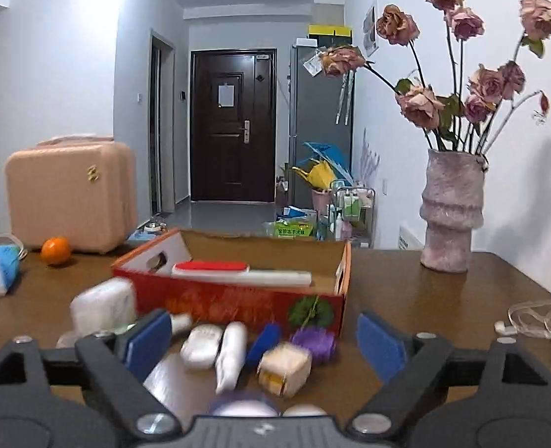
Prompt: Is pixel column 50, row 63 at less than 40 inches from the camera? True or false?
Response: false

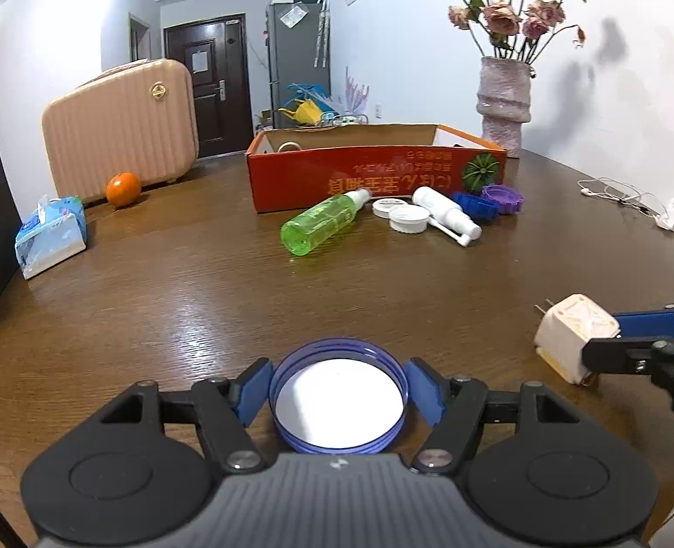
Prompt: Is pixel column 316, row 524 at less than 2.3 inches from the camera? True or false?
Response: true

